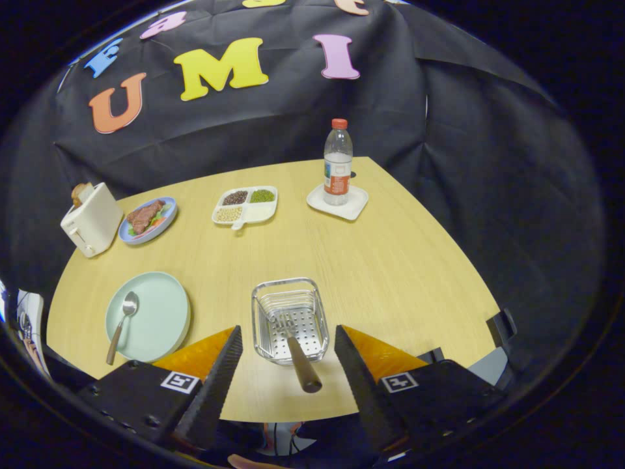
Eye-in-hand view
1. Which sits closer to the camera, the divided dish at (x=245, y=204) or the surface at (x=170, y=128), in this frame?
the divided dish at (x=245, y=204)
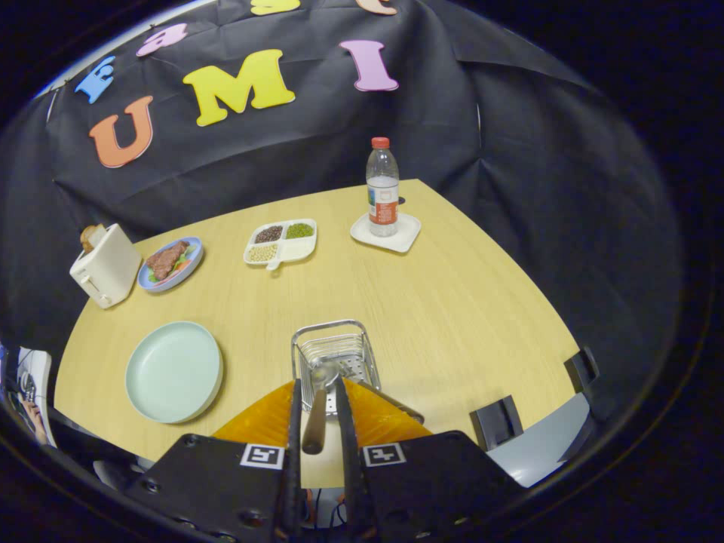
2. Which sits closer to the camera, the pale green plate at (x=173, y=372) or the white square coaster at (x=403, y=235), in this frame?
the pale green plate
